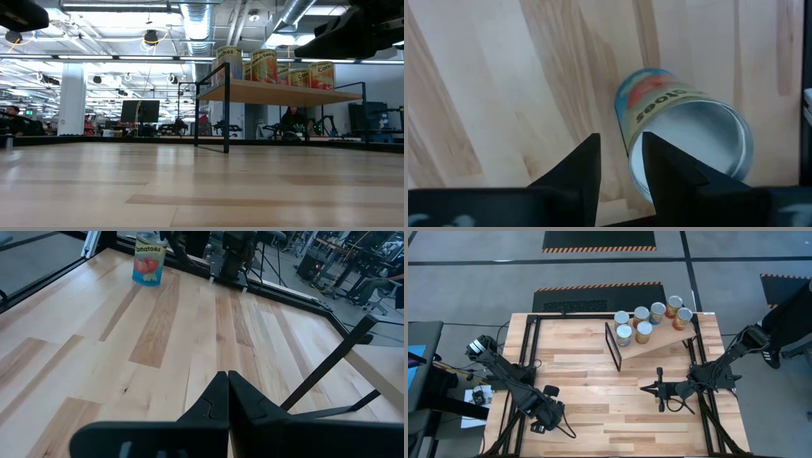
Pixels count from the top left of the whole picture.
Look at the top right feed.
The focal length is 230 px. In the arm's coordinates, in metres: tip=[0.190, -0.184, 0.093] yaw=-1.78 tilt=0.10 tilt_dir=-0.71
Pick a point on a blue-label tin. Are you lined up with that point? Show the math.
Blue-label tin: pixel (681, 136)
Where the gripper would land: (605, 93)
Error right in the picture ~ 0.042 m
Error up in the picture ~ -0.010 m
Picture right, in the arm's axes = (cos(yaw), sin(yaw)) = (cos(-1.78), sin(-1.78)) = (-0.208, -0.978)
Picture up, in the arm's axes = (-sin(yaw), cos(yaw)) = (0.978, -0.208)
Move = error right * picture right + error up * picture up = 0.042 * (-0.208, -0.978) + (-0.010) * (0.978, -0.208) = (-0.019, -0.039) m
Goal = tip + move = (0.190, -0.184) + (-0.019, -0.039) = (0.171, -0.223) m
Length of the move = sqrt((-0.019)**2 + (-0.039)**2) = 0.043 m
Lined up (within 0.02 m)? 0.043 >= 0.02, so no
